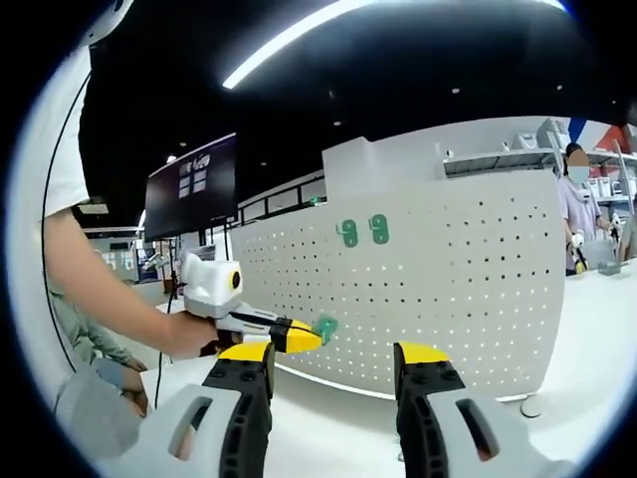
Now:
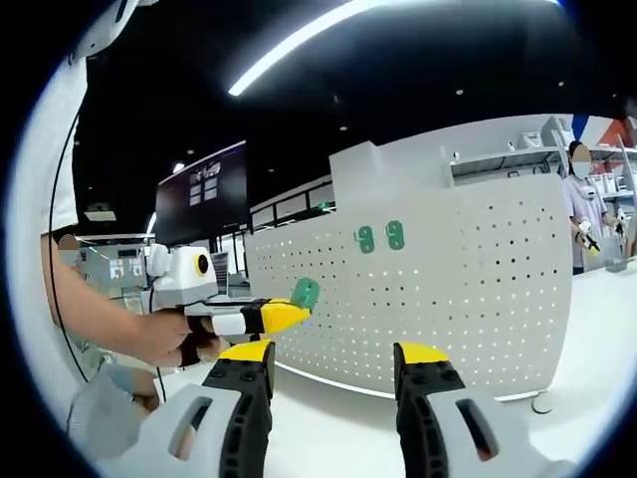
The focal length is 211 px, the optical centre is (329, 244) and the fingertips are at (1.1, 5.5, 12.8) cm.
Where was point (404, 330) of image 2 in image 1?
[388, 327]
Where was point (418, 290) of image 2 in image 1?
[403, 286]
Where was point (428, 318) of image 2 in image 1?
[413, 315]
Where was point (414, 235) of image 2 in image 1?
[400, 230]
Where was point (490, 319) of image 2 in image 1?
[477, 318]
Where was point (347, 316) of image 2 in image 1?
[331, 311]
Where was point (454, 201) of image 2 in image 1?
[442, 195]
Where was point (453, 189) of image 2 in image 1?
[442, 183]
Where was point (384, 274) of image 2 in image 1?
[368, 269]
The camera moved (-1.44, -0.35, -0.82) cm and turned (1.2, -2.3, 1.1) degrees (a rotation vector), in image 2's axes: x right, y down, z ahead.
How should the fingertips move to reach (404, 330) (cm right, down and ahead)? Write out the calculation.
Same point in image 1: (388, 327)
Lens distortion: small
Corrected for the turn = (388, 327) rotated by (-1.2, 2.3, -1.1) degrees = (399, 332)
Shift in x = 399 - 404 = -5 px, too small to triangulate
Depth ≈ 31.4 cm
Right of the camera ≈ 12.4 cm
Down from the camera ≈ 14.2 cm
From the fingertips = (right, down, depth) - fingertips = (12.4, 14.2, 31.4) - (1.1, 5.5, 12.8) = (11.3, 8.7, 18.6) cm
Is that point where the fingertips would close? no
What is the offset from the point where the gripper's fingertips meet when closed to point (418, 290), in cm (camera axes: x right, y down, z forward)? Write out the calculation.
Same point in image 1: (403, 286)
Lens distortion: small
Corrected for the turn = (403, 286) rotated by (-1.2, 2.3, -1.1) degrees = (414, 290)
Shift in x = 414 - 418 = -4 px, too small to triangulate
Depth ≈ 30.1 cm
Right of the camera ≈ 13.7 cm
Down from the camera ≈ 7.1 cm
From the fingertips = (right, down, depth) - fingertips = (13.7, 7.1, 30.1) - (1.1, 5.5, 12.8) = (12.6, 1.6, 17.3) cm
Is that point where the fingertips would close? no
